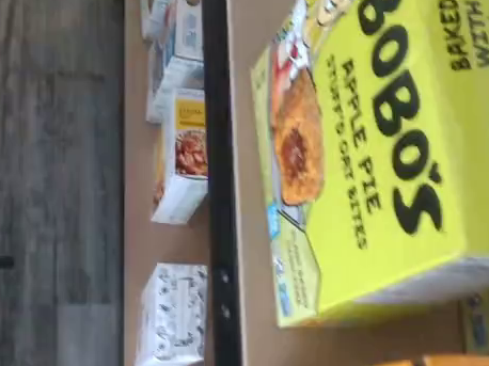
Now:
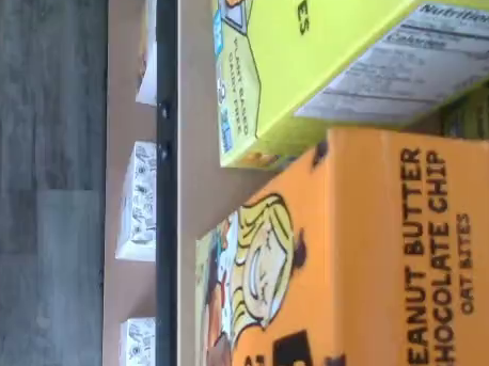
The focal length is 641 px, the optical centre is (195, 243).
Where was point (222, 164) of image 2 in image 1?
[280, 325]
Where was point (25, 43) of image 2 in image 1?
[47, 170]
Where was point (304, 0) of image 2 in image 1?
[361, 224]
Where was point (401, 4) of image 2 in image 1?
[450, 255]
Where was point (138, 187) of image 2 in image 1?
[161, 306]
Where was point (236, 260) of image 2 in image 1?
out of view
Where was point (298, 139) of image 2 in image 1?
[350, 312]
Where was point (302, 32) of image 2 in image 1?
[360, 246]
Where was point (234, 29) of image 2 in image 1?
[291, 223]
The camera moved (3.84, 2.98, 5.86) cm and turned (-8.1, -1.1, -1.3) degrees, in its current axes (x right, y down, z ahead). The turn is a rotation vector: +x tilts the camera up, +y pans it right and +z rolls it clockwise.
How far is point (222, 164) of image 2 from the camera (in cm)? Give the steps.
Match in image 1: (280, 325)
Lens distortion: small
Corrected for the turn = (280, 325) rotated by (8.1, 1.1, 1.3) degrees = (291, 236)
Shift in y = 236 - 164 = 72 px
Pixels from centre = 236 - 243 = -7 px
Depth = (focal length * move down - pixels from centre * move ahead) / shift = (641 * 2.98 - (-7) * 5.86) / 72 = (1910.18 - (-41.02)) / 72 = 1951.2 / 72 = 27.1 cm
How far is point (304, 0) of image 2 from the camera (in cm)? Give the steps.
Match in image 1: (361, 224)
Lens distortion: small
Corrected for the turn = (361, 224) rotated by (8.1, 1.1, 1.3) degrees = (378, 136)
Shift in y = 136 - 0 = 136 px
Pixels from centre = 136 - 243 = -107 px
Depth = (focal length * move down - pixels from centre * move ahead) / shift = (641 * 2.98 - (-107) * 5.86) / 136 = (1910.18 - (-627.02)) / 136 = 2537.2 / 136 = 18.7 cm
